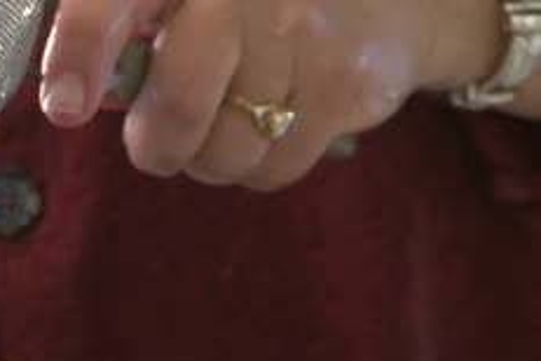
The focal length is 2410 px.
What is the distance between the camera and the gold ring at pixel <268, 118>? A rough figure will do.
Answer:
about 29 inches
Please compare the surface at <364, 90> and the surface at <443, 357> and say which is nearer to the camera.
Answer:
the surface at <364, 90>
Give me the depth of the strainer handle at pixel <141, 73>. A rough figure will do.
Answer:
about 28 inches
